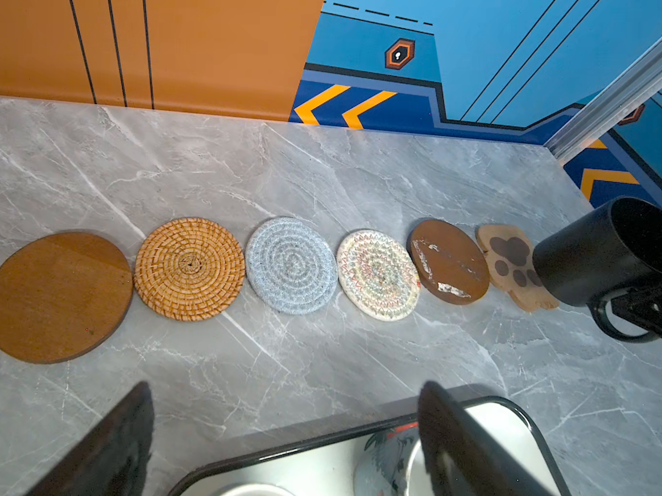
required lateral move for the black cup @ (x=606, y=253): right
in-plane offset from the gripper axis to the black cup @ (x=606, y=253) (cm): right by 31.3; down by 8.5
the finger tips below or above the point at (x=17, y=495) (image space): above
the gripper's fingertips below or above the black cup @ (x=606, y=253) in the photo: below
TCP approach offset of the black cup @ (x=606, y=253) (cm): 20.3
